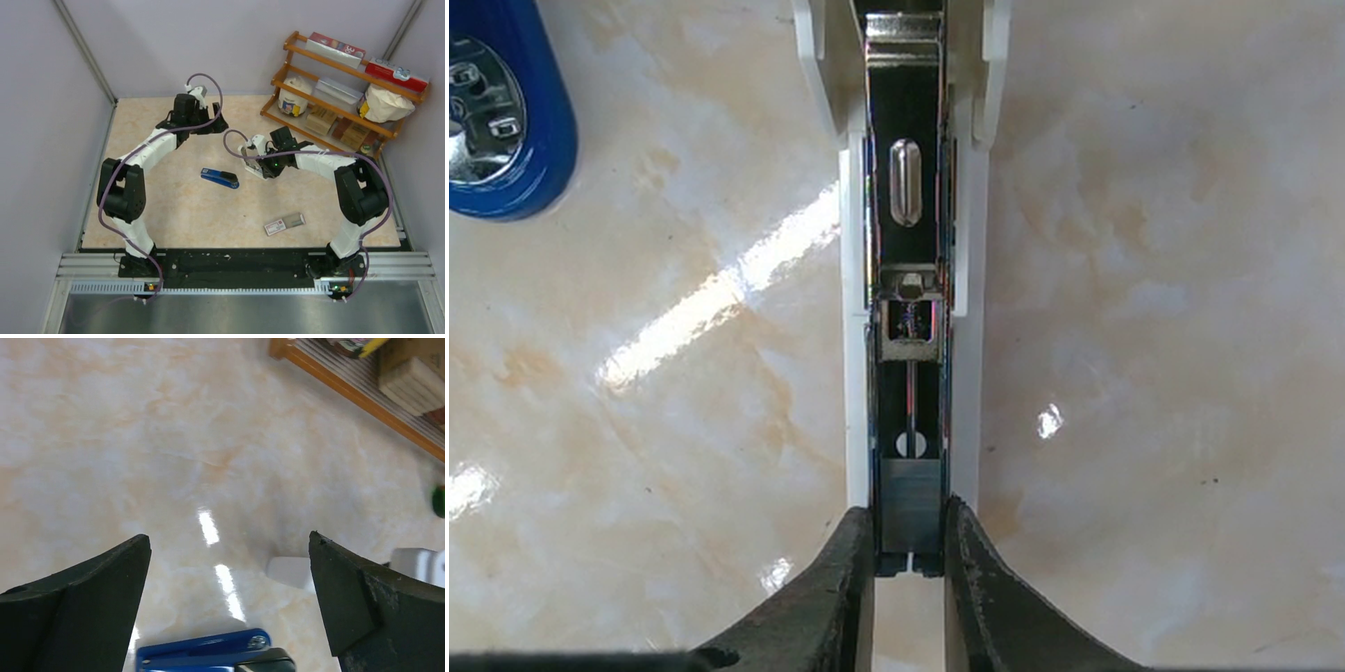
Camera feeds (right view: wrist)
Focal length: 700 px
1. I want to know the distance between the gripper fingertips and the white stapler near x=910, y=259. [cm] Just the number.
5.5
